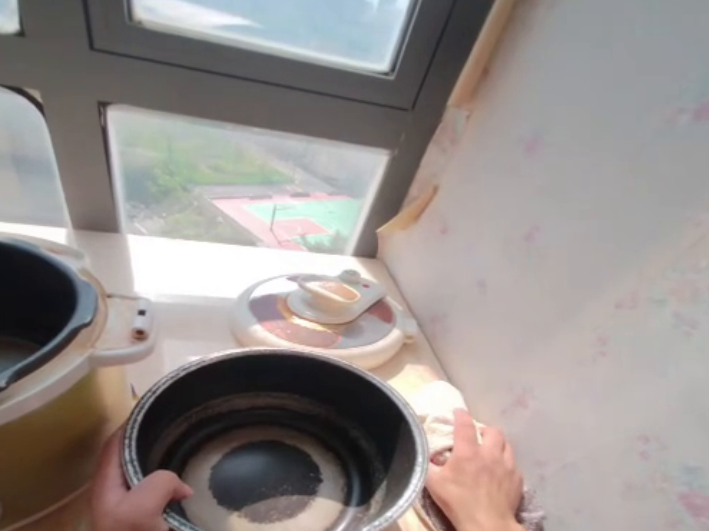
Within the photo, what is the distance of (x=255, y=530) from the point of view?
0.33 metres

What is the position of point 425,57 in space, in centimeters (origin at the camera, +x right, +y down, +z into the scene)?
(9.8, -37.6, 75.4)

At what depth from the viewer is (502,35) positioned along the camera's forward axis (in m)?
0.64

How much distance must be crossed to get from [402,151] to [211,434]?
26.22 inches

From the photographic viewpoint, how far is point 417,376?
1.951ft

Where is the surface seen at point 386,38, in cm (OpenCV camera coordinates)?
(4.1, -41.3, 76.5)

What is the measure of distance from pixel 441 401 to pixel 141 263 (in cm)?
58.6

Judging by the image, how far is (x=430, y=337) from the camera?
0.68 meters

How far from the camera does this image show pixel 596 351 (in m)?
0.40

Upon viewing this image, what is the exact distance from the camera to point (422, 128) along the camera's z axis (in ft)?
2.66

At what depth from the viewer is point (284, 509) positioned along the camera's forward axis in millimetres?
355

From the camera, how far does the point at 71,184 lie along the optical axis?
776mm

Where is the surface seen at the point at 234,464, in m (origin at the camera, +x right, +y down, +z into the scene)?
(-0.120, 0.260, 0.393)

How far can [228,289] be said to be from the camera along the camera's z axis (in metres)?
0.74
